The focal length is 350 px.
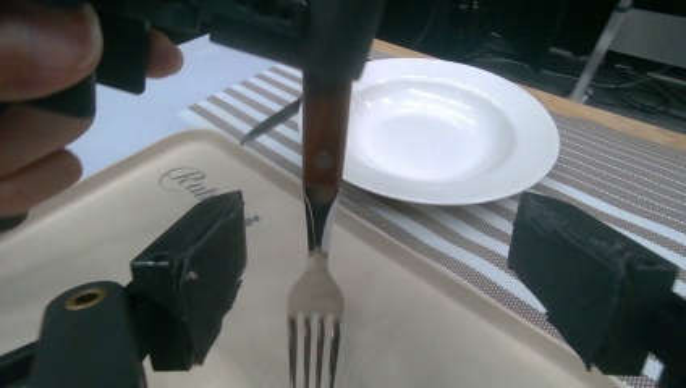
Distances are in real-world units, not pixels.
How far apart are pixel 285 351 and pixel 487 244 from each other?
15.1 centimetres

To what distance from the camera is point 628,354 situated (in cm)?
6.2

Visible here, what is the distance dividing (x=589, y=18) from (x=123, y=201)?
185.9cm

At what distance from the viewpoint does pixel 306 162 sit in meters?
0.109

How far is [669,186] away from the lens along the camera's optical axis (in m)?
0.284

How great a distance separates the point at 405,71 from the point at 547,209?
1.031 ft

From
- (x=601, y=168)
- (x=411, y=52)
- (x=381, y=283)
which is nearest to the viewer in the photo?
(x=381, y=283)

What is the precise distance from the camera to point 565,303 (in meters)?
0.073

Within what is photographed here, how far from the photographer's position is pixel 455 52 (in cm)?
172.5

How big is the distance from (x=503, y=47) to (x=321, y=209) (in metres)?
2.019

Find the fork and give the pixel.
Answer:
(314, 298)

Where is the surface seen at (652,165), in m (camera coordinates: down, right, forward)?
(-0.024, 0.270, 0.303)

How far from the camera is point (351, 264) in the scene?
23.2 cm

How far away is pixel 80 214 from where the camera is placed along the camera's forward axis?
0.872ft

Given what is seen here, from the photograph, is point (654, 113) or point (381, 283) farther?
point (654, 113)

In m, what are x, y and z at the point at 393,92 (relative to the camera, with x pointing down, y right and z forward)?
(-0.102, 0.052, 0.357)

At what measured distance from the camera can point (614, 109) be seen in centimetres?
148.4

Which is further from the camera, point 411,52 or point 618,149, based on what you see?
point 411,52
